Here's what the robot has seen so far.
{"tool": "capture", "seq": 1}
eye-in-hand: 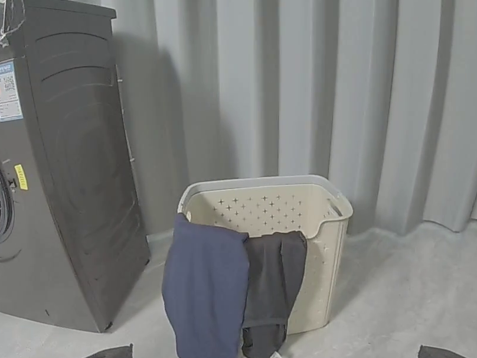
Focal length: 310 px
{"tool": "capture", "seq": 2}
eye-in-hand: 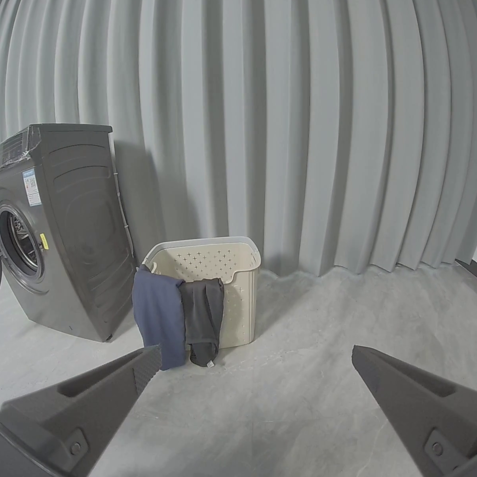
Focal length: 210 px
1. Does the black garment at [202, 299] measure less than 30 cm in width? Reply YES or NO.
YES
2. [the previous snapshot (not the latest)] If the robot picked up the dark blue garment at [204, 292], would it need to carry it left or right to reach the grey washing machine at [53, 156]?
Left
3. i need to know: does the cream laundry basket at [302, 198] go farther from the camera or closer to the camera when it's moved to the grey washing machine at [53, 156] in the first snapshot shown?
Closer
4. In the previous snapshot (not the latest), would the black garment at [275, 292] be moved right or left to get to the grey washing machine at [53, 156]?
Left
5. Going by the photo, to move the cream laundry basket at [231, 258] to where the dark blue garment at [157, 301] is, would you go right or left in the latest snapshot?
Left
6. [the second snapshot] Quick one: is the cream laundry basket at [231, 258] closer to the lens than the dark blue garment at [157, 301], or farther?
Farther
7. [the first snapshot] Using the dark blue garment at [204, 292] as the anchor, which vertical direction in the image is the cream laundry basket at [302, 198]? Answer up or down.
Up
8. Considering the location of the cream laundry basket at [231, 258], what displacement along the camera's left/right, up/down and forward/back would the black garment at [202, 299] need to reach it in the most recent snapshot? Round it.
Right 6 cm, up 10 cm and forward 27 cm
